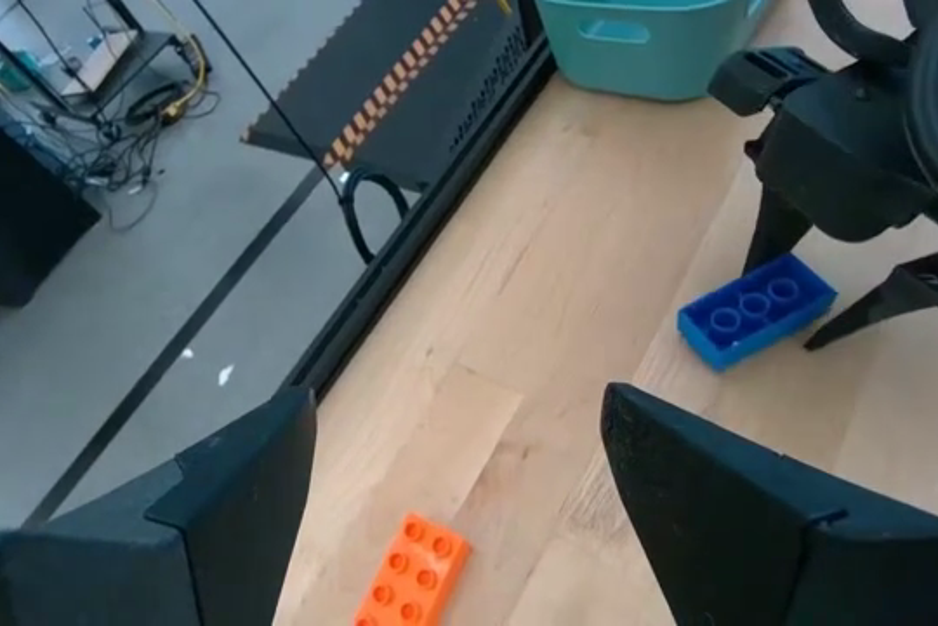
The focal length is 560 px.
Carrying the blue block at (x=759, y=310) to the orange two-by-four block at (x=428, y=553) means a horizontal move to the left in the frame.
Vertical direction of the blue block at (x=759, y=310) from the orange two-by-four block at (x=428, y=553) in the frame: up
